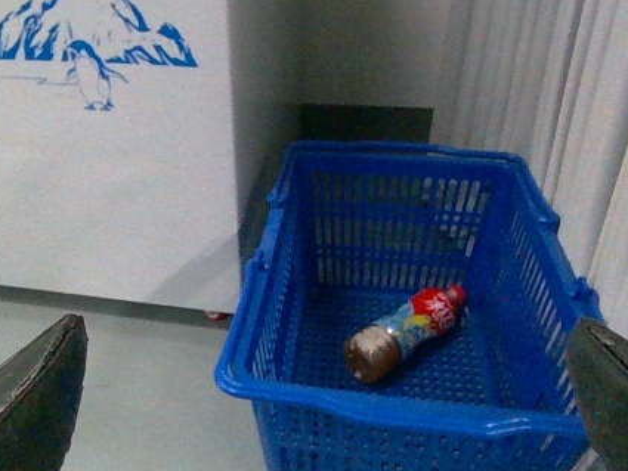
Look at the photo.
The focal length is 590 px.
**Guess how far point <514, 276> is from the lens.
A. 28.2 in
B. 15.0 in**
A. 28.2 in

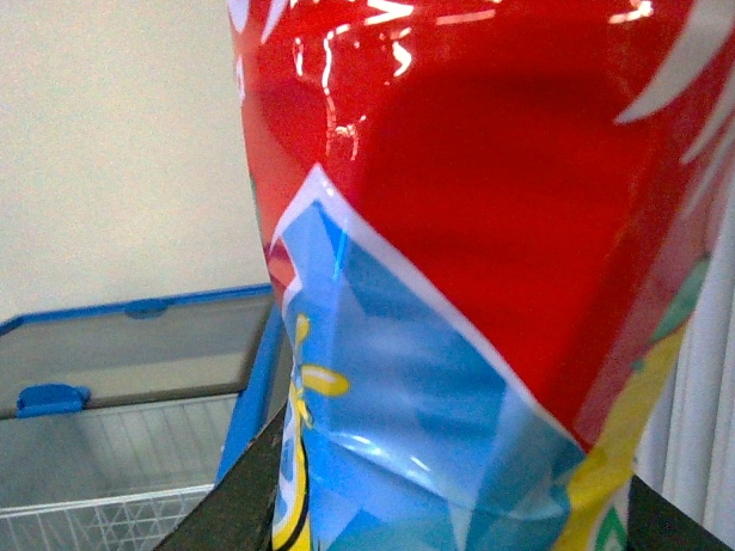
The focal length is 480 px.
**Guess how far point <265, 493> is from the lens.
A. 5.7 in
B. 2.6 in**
B. 2.6 in

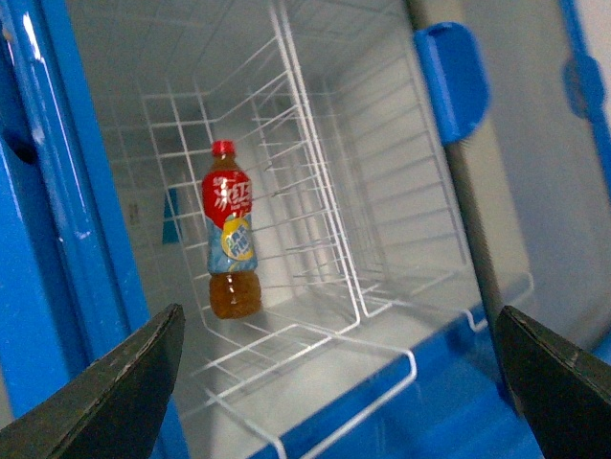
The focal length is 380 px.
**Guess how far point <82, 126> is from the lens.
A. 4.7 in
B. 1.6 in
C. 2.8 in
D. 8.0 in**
D. 8.0 in

